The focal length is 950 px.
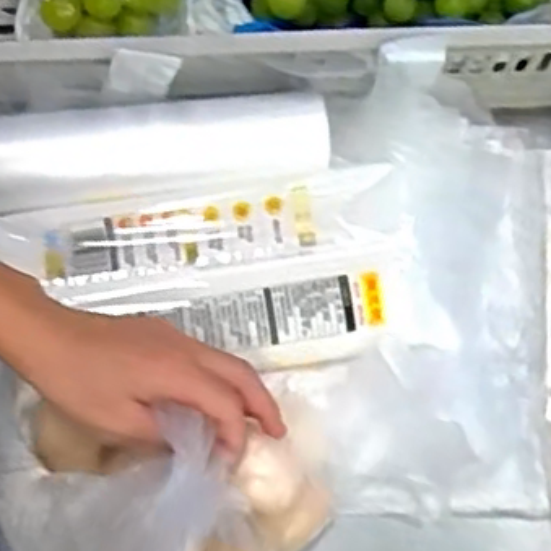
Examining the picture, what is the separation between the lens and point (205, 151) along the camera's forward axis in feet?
2.09

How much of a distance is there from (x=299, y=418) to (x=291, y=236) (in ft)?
0.39

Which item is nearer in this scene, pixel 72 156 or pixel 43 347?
pixel 43 347

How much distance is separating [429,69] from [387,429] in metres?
0.23

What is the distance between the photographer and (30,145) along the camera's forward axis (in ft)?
2.06

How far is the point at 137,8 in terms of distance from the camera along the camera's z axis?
2.079 ft

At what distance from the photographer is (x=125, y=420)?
1.688 feet

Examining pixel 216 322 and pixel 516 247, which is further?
pixel 516 247

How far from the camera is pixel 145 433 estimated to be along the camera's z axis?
521 millimetres

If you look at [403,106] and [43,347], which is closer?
[43,347]

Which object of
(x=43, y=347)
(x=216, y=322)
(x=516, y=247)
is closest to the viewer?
(x=43, y=347)

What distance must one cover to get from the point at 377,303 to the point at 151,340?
0.17 meters

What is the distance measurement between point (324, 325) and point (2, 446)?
22.4 centimetres

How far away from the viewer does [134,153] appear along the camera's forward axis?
2.083ft

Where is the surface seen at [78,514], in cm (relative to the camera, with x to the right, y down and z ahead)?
(-10.2, 12.4, 49.3)

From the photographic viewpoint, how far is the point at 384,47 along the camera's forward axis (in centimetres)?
59.9

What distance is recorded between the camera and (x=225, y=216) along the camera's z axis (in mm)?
629

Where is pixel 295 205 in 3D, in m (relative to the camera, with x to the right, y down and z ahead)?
(0.013, -0.046, 0.629)

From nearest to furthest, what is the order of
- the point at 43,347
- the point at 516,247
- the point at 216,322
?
the point at 43,347
the point at 216,322
the point at 516,247

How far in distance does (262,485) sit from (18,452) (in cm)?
17.7

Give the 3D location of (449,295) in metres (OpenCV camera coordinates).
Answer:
(0.118, 0.013, 0.659)

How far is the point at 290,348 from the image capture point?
615 mm

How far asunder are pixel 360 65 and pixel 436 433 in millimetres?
241
